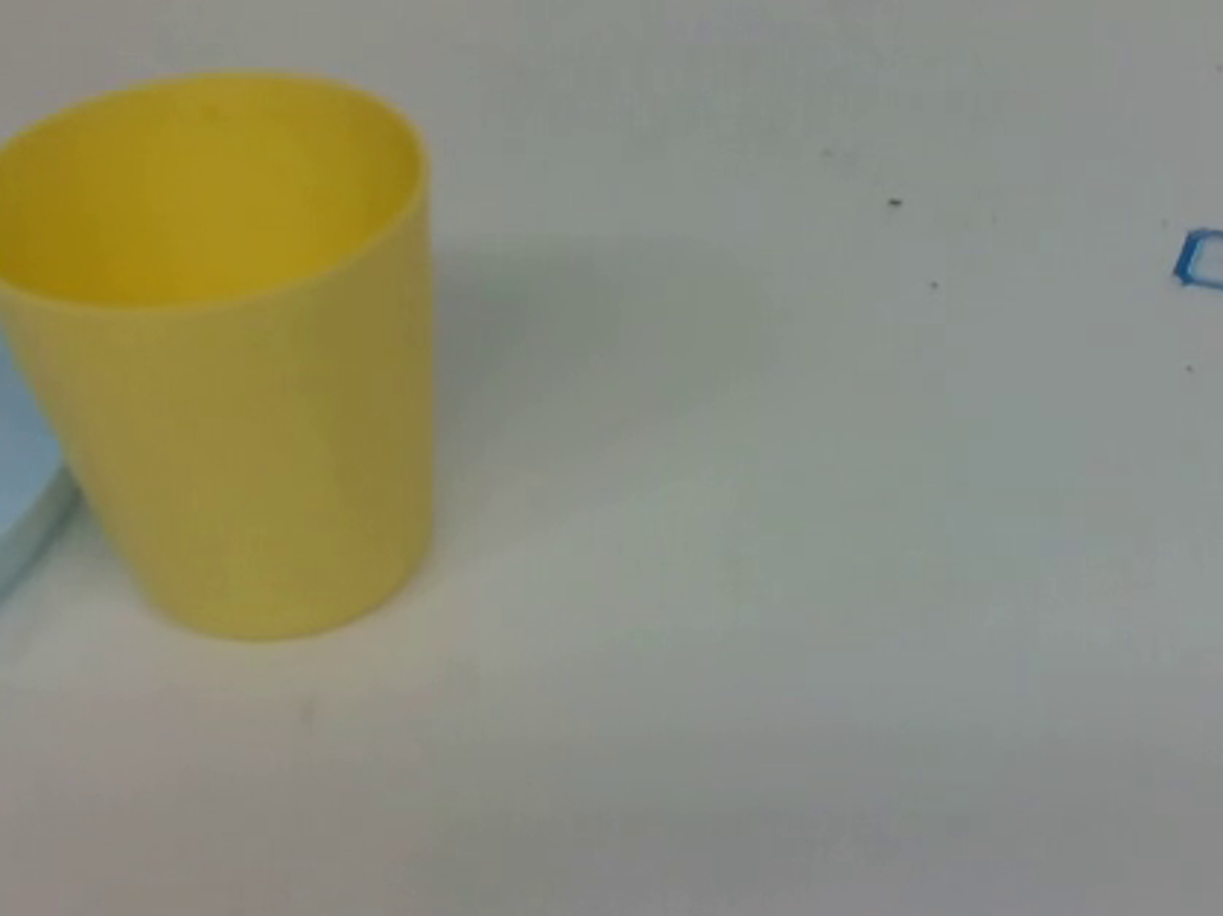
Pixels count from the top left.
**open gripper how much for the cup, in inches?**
2.6 inches

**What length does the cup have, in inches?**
4.1 inches

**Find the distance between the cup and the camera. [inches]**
10.7 inches

